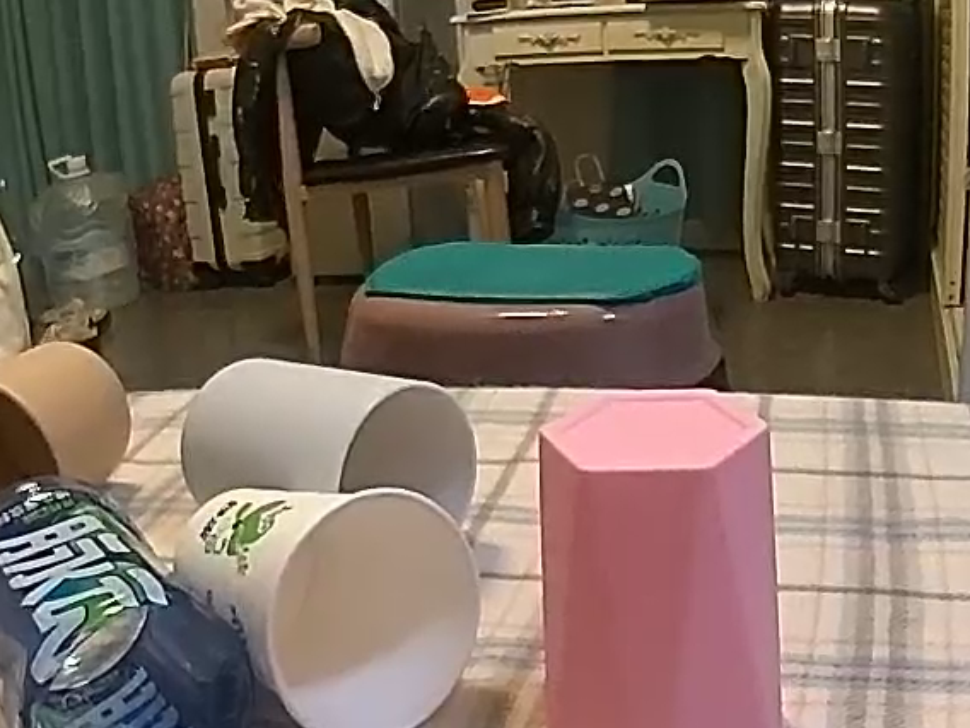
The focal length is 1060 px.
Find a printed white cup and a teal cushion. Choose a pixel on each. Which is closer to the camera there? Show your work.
Printed white cup: at (352, 595), depth ≈ 27.4 cm
Teal cushion: at (429, 272), depth ≈ 94.9 cm
Comparison: 27.4 < 94.9
Closer to the camera: printed white cup
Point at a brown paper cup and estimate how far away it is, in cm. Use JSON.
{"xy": [48, 410], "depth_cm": 37.4}
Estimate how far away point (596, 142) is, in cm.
256.7
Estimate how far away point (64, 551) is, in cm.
26.2
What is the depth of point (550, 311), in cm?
84.0
